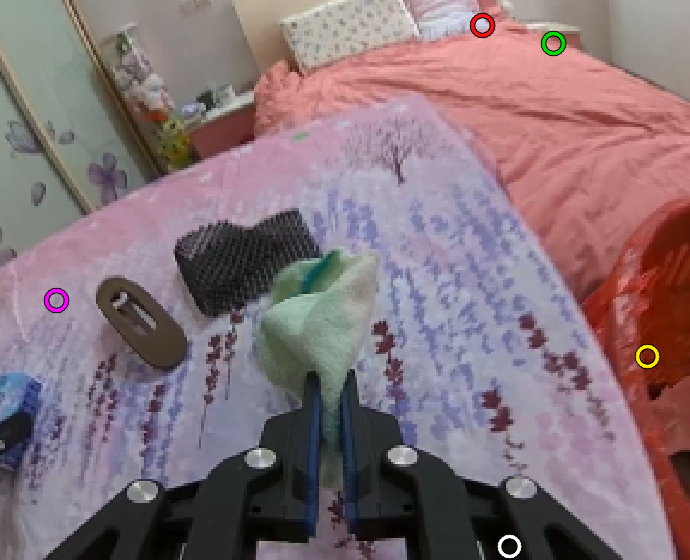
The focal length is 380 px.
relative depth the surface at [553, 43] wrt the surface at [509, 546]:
1230 mm.
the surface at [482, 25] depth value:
1573 mm.
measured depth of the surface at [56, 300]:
303 mm.
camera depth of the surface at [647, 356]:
142 mm.
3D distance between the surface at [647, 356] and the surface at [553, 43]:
1778 mm.
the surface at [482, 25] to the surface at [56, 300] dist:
2116 mm.
